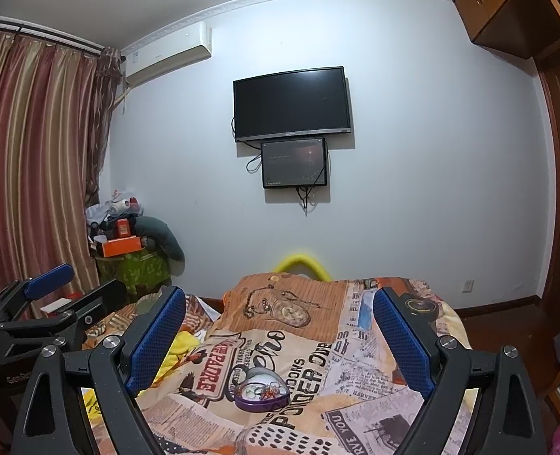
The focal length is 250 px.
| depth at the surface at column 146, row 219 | 159 centimetres. |
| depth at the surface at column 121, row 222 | 142 centimetres. |
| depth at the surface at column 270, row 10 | 137 centimetres. |
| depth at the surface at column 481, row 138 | 120 centimetres. |
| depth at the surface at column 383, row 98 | 134 centimetres. |
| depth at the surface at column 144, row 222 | 157 centimetres. |
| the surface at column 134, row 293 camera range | 144 centimetres. |
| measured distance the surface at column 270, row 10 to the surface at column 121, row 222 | 190 centimetres. |
